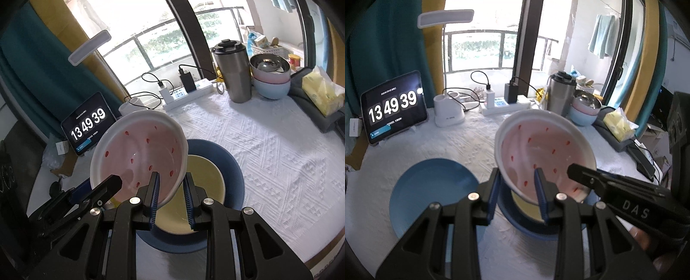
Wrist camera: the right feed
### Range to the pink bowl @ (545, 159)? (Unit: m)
0.180 m

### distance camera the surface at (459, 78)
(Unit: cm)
161.4 cm

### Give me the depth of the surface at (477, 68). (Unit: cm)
173.2 cm

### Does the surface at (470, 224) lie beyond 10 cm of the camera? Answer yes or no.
no

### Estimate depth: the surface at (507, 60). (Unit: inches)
71.1 in

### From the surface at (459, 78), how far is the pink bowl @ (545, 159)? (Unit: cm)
188.5 cm

